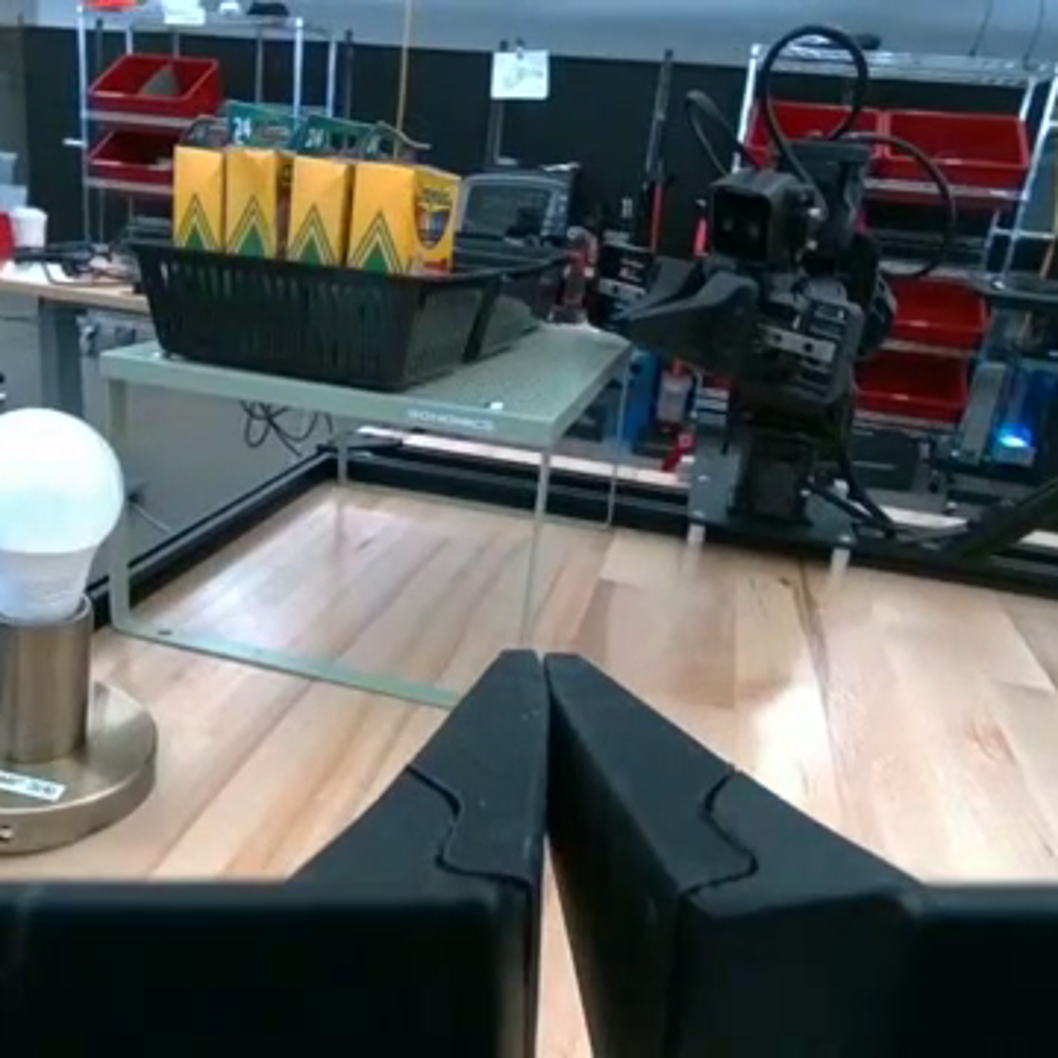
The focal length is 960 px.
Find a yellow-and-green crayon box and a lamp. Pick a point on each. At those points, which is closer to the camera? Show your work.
Yellow-and-green crayon box: pixel (321, 174), depth ≈ 41.7 cm
Lamp: pixel (27, 747), depth ≈ 36.3 cm
Depths: 36.3 < 41.7
Closer: lamp
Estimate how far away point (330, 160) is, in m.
0.418
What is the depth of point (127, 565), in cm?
52.3
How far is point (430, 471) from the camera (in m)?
0.802
